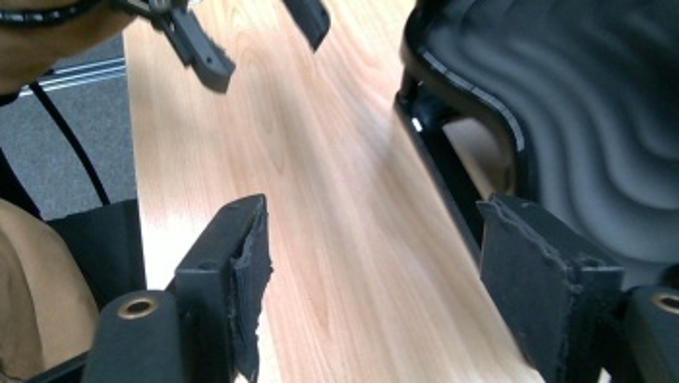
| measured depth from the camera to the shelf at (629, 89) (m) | 0.258 |
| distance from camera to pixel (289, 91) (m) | 0.430 |
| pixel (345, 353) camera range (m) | 0.295 |
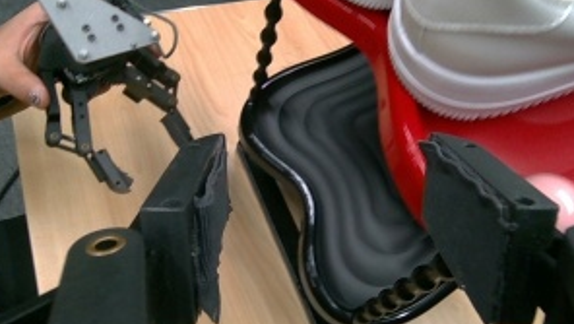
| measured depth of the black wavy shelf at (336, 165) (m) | 0.442 |
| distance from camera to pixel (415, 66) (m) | 0.193 |
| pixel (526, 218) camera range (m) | 0.069 |
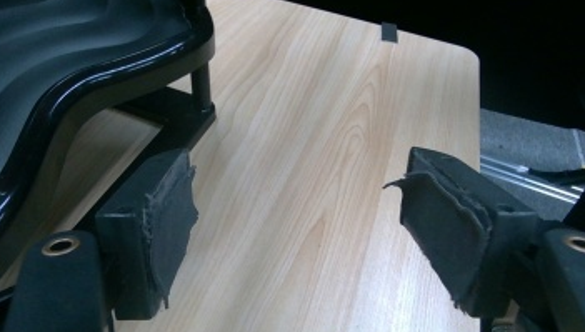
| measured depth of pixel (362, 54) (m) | 0.450 |
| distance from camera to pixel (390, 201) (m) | 0.304 |
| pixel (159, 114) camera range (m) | 0.322 |
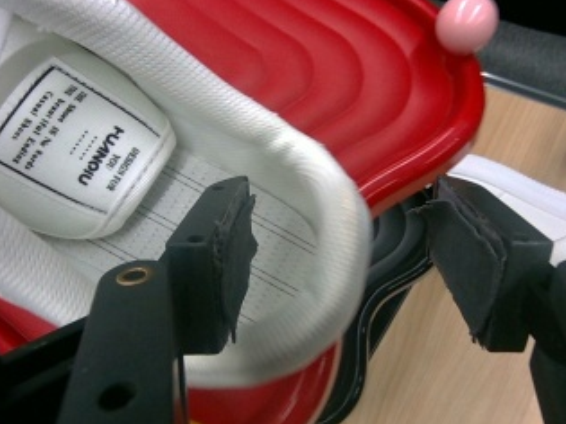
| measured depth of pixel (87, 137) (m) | 0.157 |
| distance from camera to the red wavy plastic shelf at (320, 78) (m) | 0.221 |
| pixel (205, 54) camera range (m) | 0.222 |
